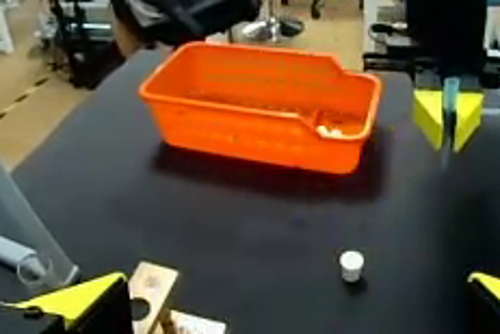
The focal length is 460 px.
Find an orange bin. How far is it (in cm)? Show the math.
Position in the image: (252, 85)
Edge pixels: (141, 87), (373, 120)
Size in the image = sqrt((373 - 141)**2 + (120 - 87)**2) = 234 px
Real size ~ 31.7 cm
Depth = focal length * real size / size in the image = 460 * 31.7 / 234 = 62.3 cm
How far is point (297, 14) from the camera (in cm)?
290.1
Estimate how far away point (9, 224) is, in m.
0.481
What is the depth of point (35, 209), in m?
0.504
